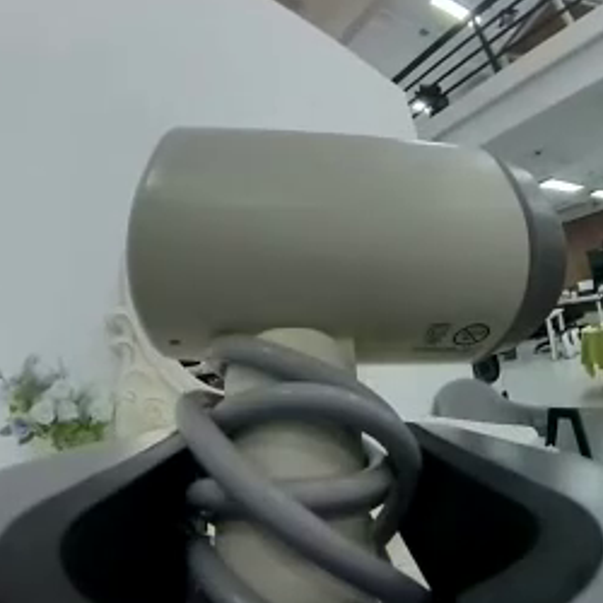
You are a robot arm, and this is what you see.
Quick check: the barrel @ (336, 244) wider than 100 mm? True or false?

False.

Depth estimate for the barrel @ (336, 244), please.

Somewhere near 9.4 cm.

